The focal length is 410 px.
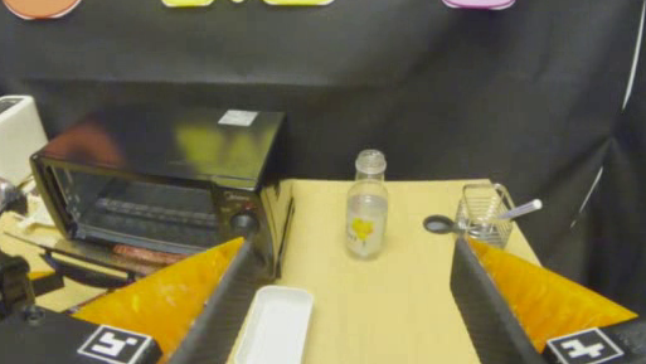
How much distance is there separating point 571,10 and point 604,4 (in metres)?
0.096

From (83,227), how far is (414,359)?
0.511m

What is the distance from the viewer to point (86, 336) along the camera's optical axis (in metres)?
0.080

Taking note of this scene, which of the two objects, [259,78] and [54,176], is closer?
[54,176]

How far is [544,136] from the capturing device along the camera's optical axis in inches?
33.20

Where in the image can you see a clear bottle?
[365, 221]

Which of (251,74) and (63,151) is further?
(251,74)

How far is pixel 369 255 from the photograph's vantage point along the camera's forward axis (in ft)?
1.982

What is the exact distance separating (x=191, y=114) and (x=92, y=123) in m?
0.173

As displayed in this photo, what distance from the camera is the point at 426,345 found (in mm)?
461

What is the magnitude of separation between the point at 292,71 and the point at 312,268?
442 mm

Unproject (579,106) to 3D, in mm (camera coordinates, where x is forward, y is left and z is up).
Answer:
(797, -602, 169)

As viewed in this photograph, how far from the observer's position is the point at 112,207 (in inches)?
23.90

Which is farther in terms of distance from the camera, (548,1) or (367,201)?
(548,1)

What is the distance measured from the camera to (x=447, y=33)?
72.6 centimetres

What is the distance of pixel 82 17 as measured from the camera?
702 mm

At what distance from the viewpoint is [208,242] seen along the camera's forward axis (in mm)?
578

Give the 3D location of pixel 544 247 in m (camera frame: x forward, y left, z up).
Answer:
(1.035, -0.622, -0.248)
